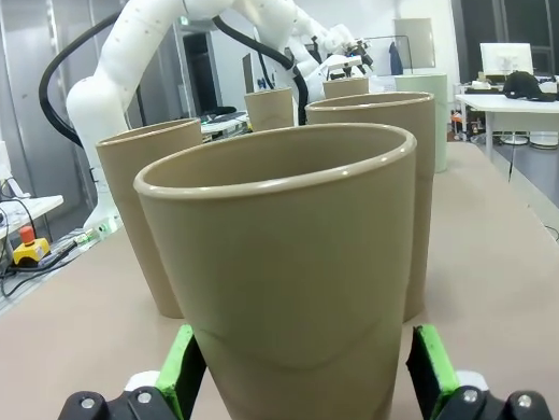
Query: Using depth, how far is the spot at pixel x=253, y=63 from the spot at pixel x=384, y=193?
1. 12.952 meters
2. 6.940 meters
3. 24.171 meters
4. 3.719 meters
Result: 4.
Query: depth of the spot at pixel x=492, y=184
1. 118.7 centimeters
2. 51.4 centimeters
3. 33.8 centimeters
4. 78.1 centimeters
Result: 2.
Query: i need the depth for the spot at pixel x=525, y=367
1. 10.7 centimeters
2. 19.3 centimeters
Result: 2.
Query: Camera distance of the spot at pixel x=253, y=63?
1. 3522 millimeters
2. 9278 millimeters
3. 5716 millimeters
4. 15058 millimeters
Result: 1.
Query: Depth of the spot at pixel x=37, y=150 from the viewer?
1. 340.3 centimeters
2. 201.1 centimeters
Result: 1.
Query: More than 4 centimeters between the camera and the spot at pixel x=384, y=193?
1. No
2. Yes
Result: 2.
